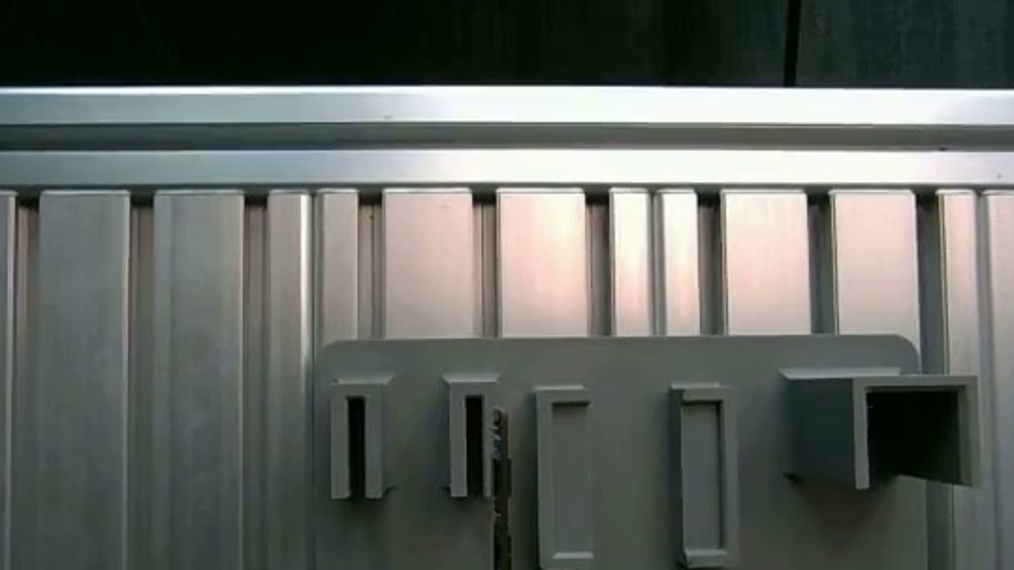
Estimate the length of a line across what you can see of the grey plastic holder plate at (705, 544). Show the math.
True size ~ 20.7 cm
Edge pixels: (316, 544), (924, 544)
Size in pixels = 924 - 316 = 608 px
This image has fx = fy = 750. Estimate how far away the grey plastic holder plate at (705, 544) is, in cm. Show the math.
Distance = focal length * true size / size in pixels = 750 * 20.7 / 608 = 25.5 cm
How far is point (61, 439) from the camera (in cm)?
25.2
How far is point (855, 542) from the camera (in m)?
0.253
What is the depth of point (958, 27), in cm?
112.6
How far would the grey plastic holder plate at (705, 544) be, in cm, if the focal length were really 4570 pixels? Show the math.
Distance = focal length * true size / size in pixels = 4570 * 20.7 / 608 = 155.6 cm
